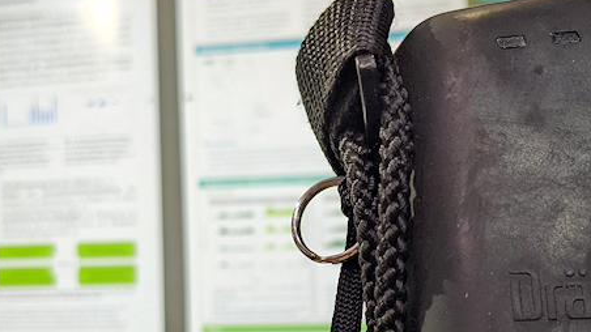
[request] Quick one: is the metal split ring under 3 cm wide?
[reply] Yes.
